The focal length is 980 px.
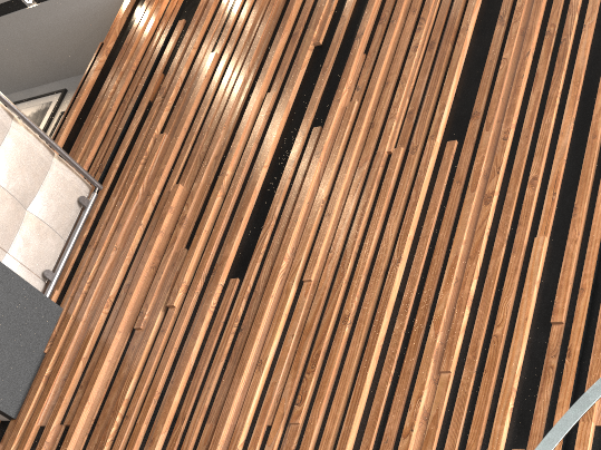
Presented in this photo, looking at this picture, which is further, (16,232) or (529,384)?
(16,232)

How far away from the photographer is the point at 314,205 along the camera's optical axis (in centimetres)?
431

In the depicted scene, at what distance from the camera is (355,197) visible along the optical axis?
421 cm

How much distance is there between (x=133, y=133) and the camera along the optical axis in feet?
18.4

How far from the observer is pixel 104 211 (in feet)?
17.2

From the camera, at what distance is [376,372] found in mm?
3553

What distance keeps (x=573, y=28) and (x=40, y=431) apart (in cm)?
290

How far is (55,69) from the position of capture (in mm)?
7648

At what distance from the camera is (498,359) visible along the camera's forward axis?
3261 mm

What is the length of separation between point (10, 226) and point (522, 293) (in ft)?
8.47

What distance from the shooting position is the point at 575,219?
136 inches

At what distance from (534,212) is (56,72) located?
16.2ft

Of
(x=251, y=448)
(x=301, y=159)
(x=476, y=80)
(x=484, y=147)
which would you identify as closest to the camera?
(x=251, y=448)

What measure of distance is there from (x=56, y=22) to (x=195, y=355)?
12.4ft

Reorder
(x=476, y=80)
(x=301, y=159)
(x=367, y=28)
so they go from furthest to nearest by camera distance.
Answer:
(x=367, y=28)
(x=301, y=159)
(x=476, y=80)

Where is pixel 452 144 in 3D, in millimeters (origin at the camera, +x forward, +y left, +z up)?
(4084, -626, 329)

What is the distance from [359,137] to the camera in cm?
444

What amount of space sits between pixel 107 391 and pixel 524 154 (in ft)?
6.78

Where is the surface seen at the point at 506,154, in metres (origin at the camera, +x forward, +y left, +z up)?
(3.87, -0.81, 0.28)

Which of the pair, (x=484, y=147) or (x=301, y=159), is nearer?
(x=484, y=147)

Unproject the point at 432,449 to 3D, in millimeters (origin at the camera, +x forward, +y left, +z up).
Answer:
(3174, -436, -745)

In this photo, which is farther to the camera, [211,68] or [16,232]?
[211,68]

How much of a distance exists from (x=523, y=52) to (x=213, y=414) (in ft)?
6.45
